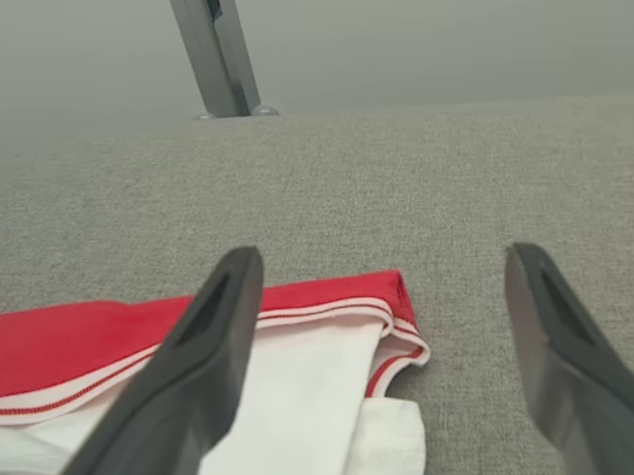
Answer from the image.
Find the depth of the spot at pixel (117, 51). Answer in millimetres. 711
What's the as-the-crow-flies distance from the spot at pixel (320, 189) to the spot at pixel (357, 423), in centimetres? 16.0
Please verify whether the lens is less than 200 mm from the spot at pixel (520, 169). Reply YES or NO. NO
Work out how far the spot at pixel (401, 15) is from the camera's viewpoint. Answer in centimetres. 61.8
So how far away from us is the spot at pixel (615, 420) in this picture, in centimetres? 6.9
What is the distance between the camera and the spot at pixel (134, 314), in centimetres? 23.4
